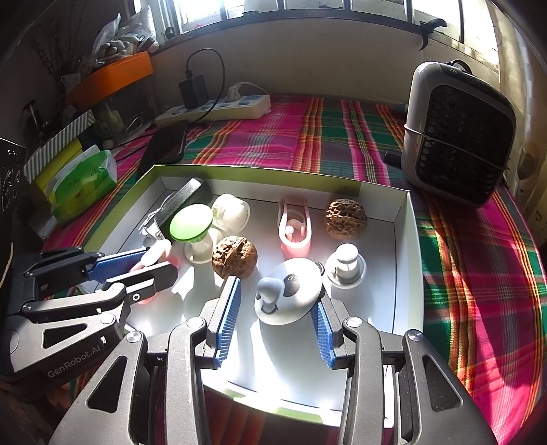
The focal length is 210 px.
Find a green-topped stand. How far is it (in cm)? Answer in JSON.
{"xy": [191, 223], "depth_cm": 13.8}
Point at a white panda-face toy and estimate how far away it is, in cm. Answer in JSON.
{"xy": [291, 294], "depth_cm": 9.5}
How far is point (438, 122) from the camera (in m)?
0.118
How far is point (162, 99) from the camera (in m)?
0.463
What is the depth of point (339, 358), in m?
0.063
